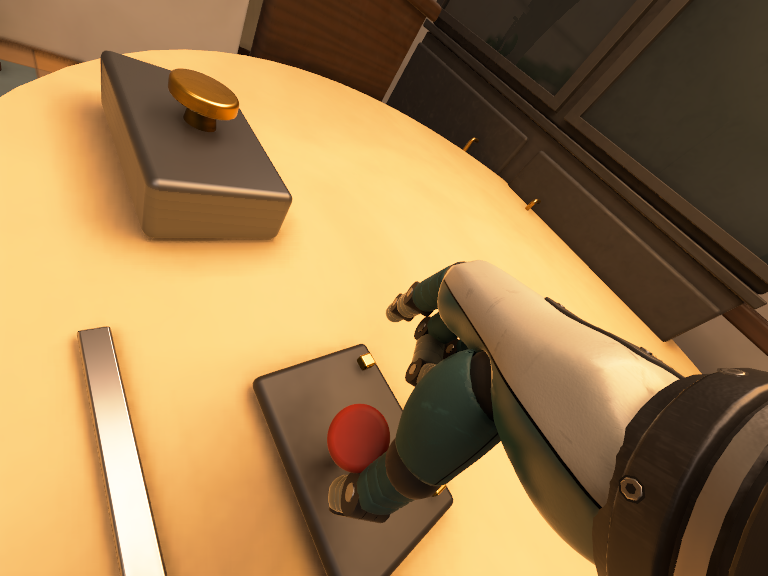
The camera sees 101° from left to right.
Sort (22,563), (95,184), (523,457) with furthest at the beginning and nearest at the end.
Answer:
(95,184), (22,563), (523,457)

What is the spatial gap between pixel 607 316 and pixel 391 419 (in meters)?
0.813

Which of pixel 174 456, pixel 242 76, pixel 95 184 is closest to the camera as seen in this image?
pixel 174 456

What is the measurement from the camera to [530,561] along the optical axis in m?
0.263

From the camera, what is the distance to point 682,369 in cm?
88.9

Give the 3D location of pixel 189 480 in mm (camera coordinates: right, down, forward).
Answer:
(-112, 111, 181)

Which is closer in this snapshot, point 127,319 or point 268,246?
point 127,319

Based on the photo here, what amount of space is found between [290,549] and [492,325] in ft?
0.622

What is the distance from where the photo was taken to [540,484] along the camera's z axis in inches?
2.76

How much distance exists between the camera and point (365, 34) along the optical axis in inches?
33.25

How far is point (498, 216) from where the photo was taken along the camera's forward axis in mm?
879

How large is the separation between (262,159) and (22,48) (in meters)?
1.981

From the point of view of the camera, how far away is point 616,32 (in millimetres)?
954

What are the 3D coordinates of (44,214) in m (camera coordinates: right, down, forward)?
(-0.250, -0.054, 0.232)

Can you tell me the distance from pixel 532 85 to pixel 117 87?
1271 mm

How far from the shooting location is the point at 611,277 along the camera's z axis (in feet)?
3.402

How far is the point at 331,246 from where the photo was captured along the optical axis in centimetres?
39.0

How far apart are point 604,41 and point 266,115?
110.0cm

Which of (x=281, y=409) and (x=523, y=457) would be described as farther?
(x=281, y=409)

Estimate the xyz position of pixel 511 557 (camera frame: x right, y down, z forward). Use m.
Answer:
(0.104, 0.220, 0.256)

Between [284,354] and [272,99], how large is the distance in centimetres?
51.9

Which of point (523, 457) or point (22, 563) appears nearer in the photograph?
point (523, 457)

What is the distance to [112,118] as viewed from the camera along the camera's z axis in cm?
29.1
